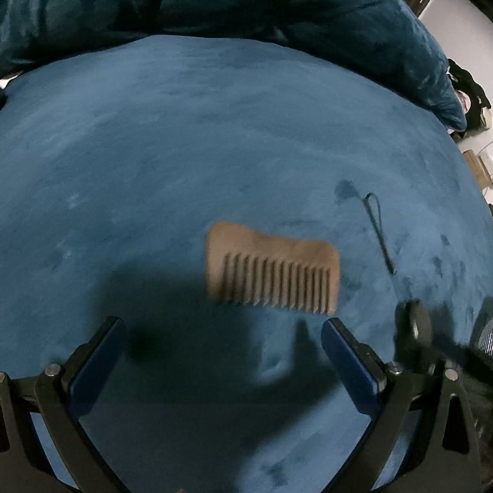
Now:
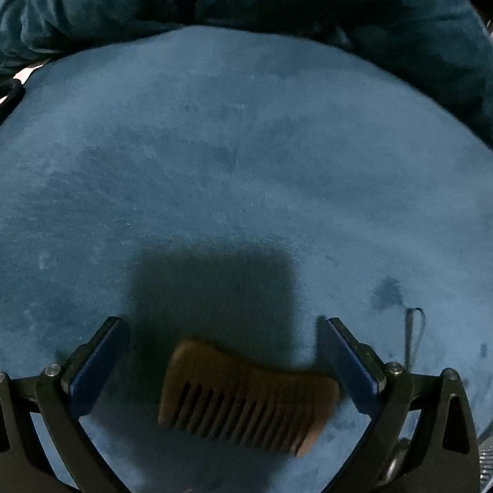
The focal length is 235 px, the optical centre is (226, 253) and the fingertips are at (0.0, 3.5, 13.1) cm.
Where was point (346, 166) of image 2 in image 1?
[300, 118]
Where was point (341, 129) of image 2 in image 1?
[292, 97]
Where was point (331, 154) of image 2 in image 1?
[287, 111]
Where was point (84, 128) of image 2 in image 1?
[84, 113]
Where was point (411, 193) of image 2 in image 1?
[355, 133]
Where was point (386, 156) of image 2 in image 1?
[331, 112]
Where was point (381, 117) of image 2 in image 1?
[320, 88]
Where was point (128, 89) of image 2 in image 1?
[116, 83]
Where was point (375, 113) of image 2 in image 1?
[315, 86]
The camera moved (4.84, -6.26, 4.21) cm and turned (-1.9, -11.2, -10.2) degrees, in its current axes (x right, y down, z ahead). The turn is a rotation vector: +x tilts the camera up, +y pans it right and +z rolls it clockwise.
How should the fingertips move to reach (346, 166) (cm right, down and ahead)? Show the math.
Match in image 1: (300, 118)
Lens distortion: too large to triangulate
Depth ≈ 14.4 cm
Right of the camera ≈ 8.6 cm
Down from the camera ≈ -6.2 cm
From the fingertips = (right, down, depth) − fingertips = (8.6, -6.2, 14.4) − (0.0, 3.5, 13.1) = (8.6, -9.7, 1.3) cm
Between the fingers? no
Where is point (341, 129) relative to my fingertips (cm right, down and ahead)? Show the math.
Match in image 1: (292, 97)
Lens distortion: too large to triangulate
Depth ≈ 15.7 cm
Right of the camera ≈ 9.5 cm
Down from the camera ≈ -10.2 cm
From the fingertips = (right, down, depth) − fingertips = (9.5, -10.2, 15.7) − (0.0, 3.5, 13.1) = (9.5, -13.7, 2.6) cm
Between the fingers? no
